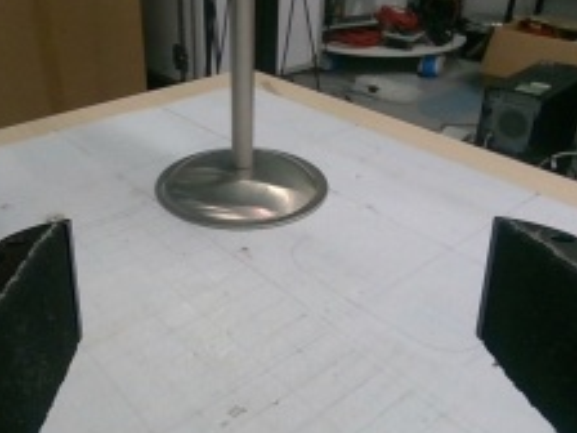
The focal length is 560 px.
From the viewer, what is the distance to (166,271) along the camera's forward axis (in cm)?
37.8

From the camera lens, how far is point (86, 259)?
1.264 ft

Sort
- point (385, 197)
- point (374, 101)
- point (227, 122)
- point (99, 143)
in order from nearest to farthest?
point (385, 197) → point (99, 143) → point (227, 122) → point (374, 101)

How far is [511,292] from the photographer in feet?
0.322

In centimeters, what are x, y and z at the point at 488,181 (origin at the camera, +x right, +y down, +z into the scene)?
(17.3, -3.0, 51.7)

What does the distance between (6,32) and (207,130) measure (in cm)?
139.3

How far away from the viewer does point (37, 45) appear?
1.722 metres

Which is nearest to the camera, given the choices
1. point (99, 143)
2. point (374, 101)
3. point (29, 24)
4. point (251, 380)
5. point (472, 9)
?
point (251, 380)

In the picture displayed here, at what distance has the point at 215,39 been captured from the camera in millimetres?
1440

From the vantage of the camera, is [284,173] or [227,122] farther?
[227,122]

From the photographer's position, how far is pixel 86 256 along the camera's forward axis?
0.387 metres

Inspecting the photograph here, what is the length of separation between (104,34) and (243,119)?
1623 mm

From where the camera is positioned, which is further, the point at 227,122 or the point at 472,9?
the point at 472,9

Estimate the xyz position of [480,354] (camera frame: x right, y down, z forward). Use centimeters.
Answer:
(10.6, 7.8, 32.7)

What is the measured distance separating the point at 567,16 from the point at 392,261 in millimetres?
3448

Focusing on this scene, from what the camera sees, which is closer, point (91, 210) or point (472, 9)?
point (91, 210)

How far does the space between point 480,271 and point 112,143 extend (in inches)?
14.53

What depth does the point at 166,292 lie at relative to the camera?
0.358 m

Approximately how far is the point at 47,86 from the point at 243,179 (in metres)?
1.583

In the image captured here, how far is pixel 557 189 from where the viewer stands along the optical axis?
50.8 cm

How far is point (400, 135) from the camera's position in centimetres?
60.3

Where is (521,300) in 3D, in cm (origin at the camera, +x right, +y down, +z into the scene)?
(3.7, 1.4, 9.6)

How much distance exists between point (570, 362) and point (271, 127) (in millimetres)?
542
